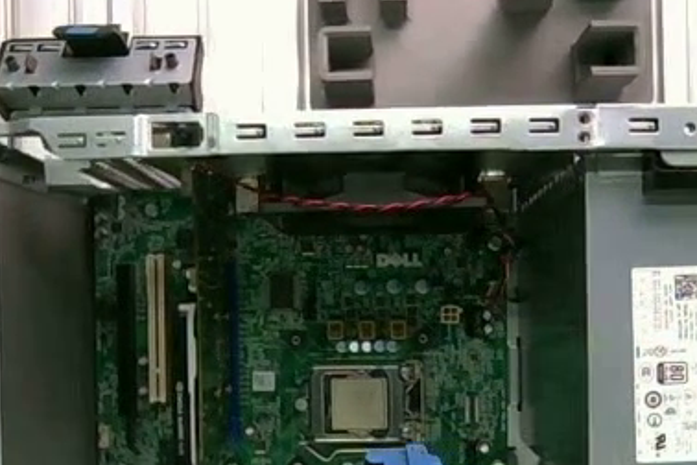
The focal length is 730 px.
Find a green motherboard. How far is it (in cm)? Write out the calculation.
Pixel: (271, 349)
Edges: (97, 399), (507, 391)
Span in pixels = sqrt((507 - 97)**2 + (399 - 391)**2) = 410 px
Real span ~ 24.2 cm
Distance = focal length * real span / span in pixels = 730 * 24.2 / 410 = 43.1 cm
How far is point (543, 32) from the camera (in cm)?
43.7
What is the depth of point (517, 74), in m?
0.44
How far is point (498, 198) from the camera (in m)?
0.42
